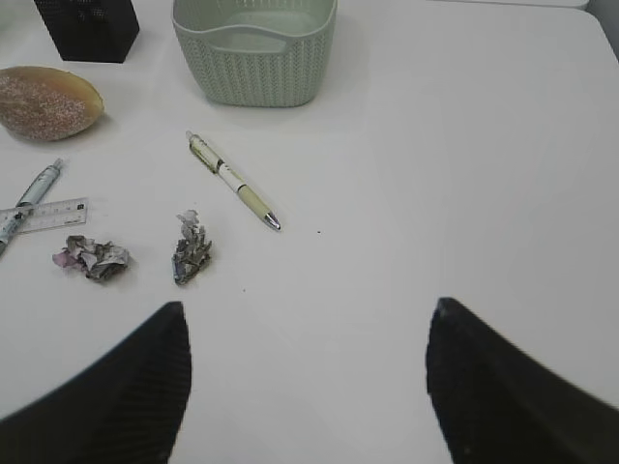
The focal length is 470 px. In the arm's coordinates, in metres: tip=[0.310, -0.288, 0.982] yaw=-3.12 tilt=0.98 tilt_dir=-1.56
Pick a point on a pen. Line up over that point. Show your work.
Pen: pixel (198, 147)
Where the gripper would land: (297, 431)
Gap right in the picture ≈ -0.091 m
Gap up in the picture ≈ 0.245 m
Picture right, in the arm's axes = (cos(yaw), sin(yaw)) = (cos(-3.12), sin(-3.12)) = (-1.000, -0.022)
Picture up, in the arm's axes = (-sin(yaw), cos(yaw)) = (0.022, -1.000)
Move = gap right × picture right + gap up × picture up = -0.091 × (-1.000, -0.022) + 0.245 × (0.022, -1.000) = (0.096, -0.243) m
Goal = tip + move = (0.310, -0.288) + (0.096, -0.243) = (0.406, -0.531) m
Length of the move = √(0.096² + (-0.243)²) = 0.261 m
Lined up before the move (within 0.02 m)? 0.261 ≥ 0.02, so no
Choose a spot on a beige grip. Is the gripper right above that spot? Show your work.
Beige grip: pixel (250, 198)
Where the gripper would land: (297, 431)
Gap right in the picture ≈ -0.040 m
Gap up in the picture ≈ 0.184 m
Picture right, in the arm's axes = (cos(yaw), sin(yaw)) = (cos(-3.12), sin(-3.12)) = (-1.000, -0.022)
Picture up, in the arm's axes = (-sin(yaw), cos(yaw)) = (0.022, -1.000)
Move = gap right × picture right + gap up × picture up = -0.040 × (-1.000, -0.022) + 0.184 × (0.022, -1.000) = (0.044, -0.183) m
Goal = tip + move = (0.310, -0.288) + (0.044, -0.183) = (0.354, -0.471) m
Length of the move = √(0.044² + (-0.183)²) = 0.188 m
Lined up (within 0.02 m)? 0.188 ≥ 0.02, so no
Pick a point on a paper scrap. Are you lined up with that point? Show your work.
Paper scrap: pixel (100, 261)
Where the gripper would land: (297, 431)
Gap right in the picture ≈ -0.146 m
Gap up in the picture ≈ 0.118 m
Picture right, in the arm's axes = (cos(yaw), sin(yaw)) = (cos(-3.12), sin(-3.12)) = (-1.000, -0.022)
Picture up, in the arm's axes = (-sin(yaw), cos(yaw)) = (0.022, -1.000)
Move = gap right × picture right + gap up × picture up = -0.146 × (-1.000, -0.022) + 0.118 × (0.022, -1.000) = (0.149, -0.115) m
Goal = tip + move = (0.310, -0.288) + (0.149, -0.115) = (0.459, -0.403) m
Length of the move = √(0.149² + (-0.115)²) = 0.188 m
Lined up (within 0.02 m)? 0.188 ≥ 0.02, so no
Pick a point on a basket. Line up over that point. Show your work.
Basket: pixel (254, 52)
Where the gripper would land: (297, 431)
Gap right in the picture ≈ -0.036 m
Gap up in the picture ≈ 0.302 m
Picture right, in the arm's axes = (cos(yaw), sin(yaw)) = (cos(-3.12), sin(-3.12)) = (-1.000, -0.022)
Picture up, in the arm's axes = (-sin(yaw), cos(yaw)) = (0.022, -1.000)
Move = gap right × picture right + gap up × picture up = -0.036 × (-1.000, -0.022) + 0.302 × (0.022, -1.000) = (0.043, -0.301) m
Goal = tip + move = (0.310, -0.288) + (0.043, -0.301) = (0.353, -0.589) m
Length of the move = √(0.043² + (-0.301)²) = 0.304 m
Lined up before the move (within 0.02 m)? 0.304 ≥ 0.02, so no
